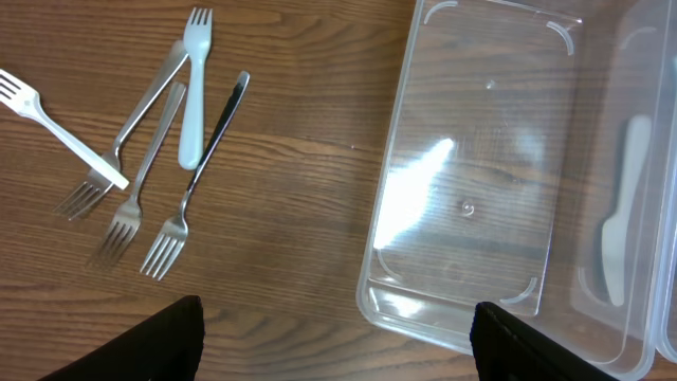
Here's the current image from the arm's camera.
<question>How much do the fingers need to go left or right to get in line with the metal fork near x=170, y=241, in centimeters?</question>
<answer>left 15.1 centimetres</answer>
<question>How much should the claw move across and up or down to aim at the white plastic utensil near x=198, y=26, in centimeters?</question>
<answer>left 13.3 centimetres and up 7.0 centimetres</answer>
<question>How far forward is the white plastic utensil near x=198, y=26, measured from the fingertips along where the gripper points, in centimeters?</question>
<answer>about 28.6 centimetres</answer>
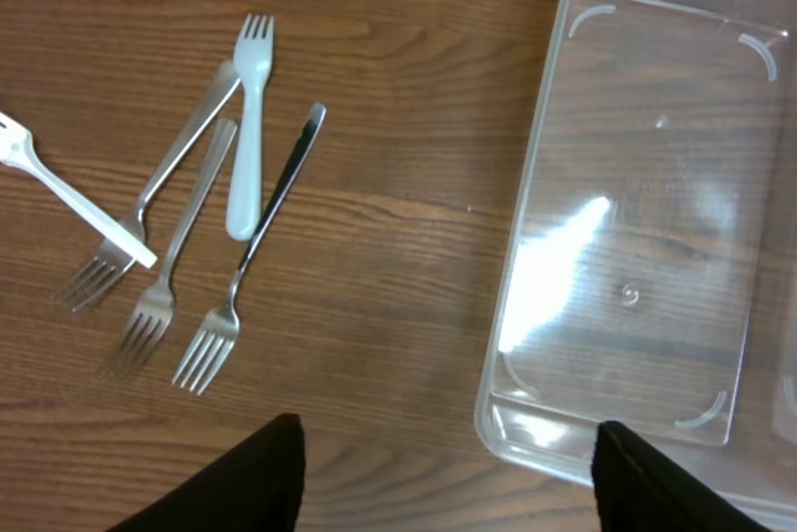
<question>How much do the fingers need to go left or right to get in line with the metal fork near x=216, y=339, in centimeters?</question>
<answer>left 15.1 centimetres</answer>
<question>How much should the claw move across and up or down to aim at the white plastic fork near x=5, y=138, in centimeters?</question>
<answer>left 29.6 centimetres and up 1.0 centimetres</answer>
<question>How far forward is the metal fork near x=216, y=339, measured from the fingertips along where the gripper points, in centimeters?</question>
<answer>about 18.4 centimetres</answer>
